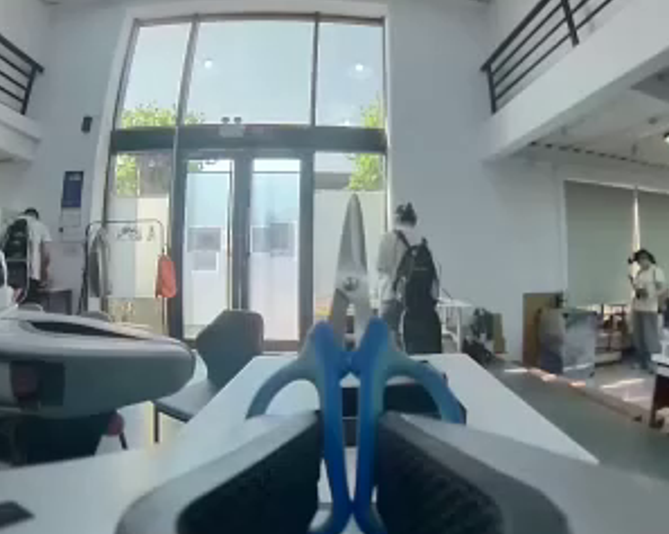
The surface at (84,212) lies at roughly 3.69 m from the camera.
The surface at (469,269) lies at roughly 4.04 m from the camera.
The surface at (194,197) lies at roughly 4.12 m from the camera.
The surface at (541,199) lies at roughly 4.12 m from the camera.
The surface at (667,167) lies at roughly 4.18 m from the camera.
The surface at (52,269) lies at roughly 3.64 m from the camera.
